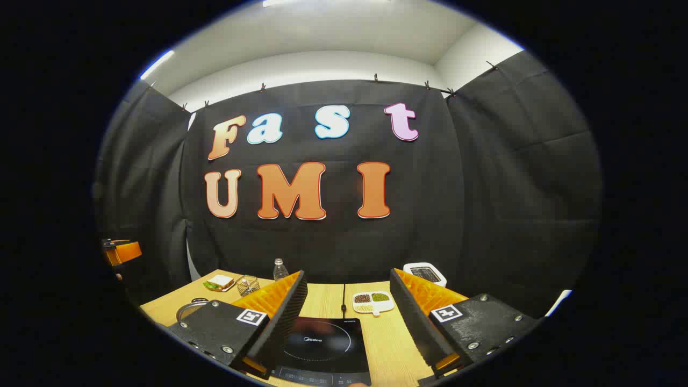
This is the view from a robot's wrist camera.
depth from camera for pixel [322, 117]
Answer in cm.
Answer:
84.3 cm
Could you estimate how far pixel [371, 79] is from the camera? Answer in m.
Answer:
0.890 m
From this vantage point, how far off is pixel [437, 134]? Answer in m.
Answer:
0.828 m
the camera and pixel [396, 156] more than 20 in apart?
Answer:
Yes
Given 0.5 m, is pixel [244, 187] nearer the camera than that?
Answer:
No
